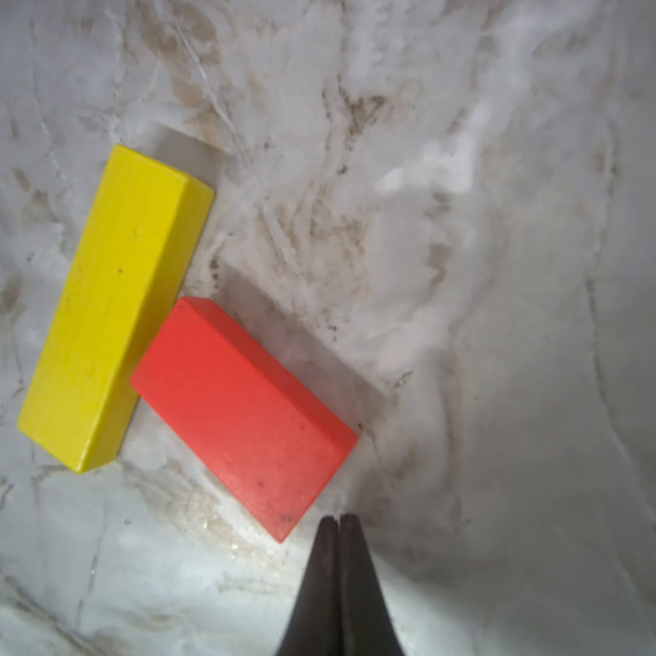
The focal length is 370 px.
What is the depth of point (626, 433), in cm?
8.7
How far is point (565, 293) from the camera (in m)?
0.091
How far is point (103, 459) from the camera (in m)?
0.118
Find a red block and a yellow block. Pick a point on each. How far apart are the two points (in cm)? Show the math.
Red block: pixel (272, 443), depth ≈ 9.4 cm
Yellow block: pixel (152, 203), depth ≈ 10.5 cm
Gap across the image ≈ 7.0 cm
Depth gap = 10.5 - 9.4 = 1.1 cm
Total distance = sqrt(gap across the image^2 + depth gap^2) = sqrt(7.0^2 + 1.1^2) = 7.1 cm
